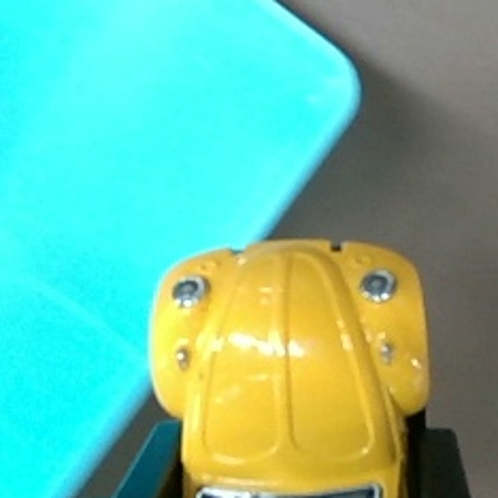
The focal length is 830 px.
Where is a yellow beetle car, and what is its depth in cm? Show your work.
Position in the image: (290, 356)
Edges: (184, 466), (405, 466)
Span in the image = 405 - 184 = 221 px
Physical span ~ 3.5 cm
Depth = focal length * physical span / span in the image = 830 * 3.5 / 221 = 13.1 cm
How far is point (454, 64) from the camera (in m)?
0.342
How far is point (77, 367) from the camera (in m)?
0.384
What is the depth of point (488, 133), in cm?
34.6
